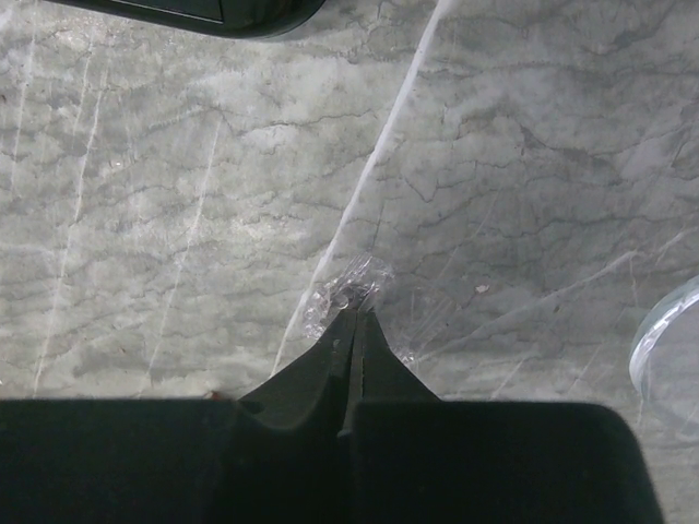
Input: Give me the depth of pixel [511, 28]. (Unit: millimetres)
Output: Approximately 118 millimetres.
Input: Give me the depth of pixel [670, 149]. (Unit: millimetres)
Output: Approximately 126 millimetres.
Input: Give me the depth of pixel [95, 295]. (Unit: millimetres)
Output: Approximately 158 millimetres.
Input: Give me the depth of pixel [642, 404]. (Unit: millimetres)
Output: Approximately 162 millimetres.
Input: Give me the depth of pixel [637, 247]. (Unit: millimetres)
Output: Approximately 139 millimetres.
Input: Give me the depth of pixel [437, 178]. (Unit: millimetres)
Output: Approximately 135 millimetres.
Input: Compute the depth of pixel [269, 114] in camera coordinates. (Unit: millimetres)
Output: 131 millimetres or so.
Input: What's the length of the vector from pixel [642, 404] to pixel [670, 149] in millimetres?
Output: 91 millimetres
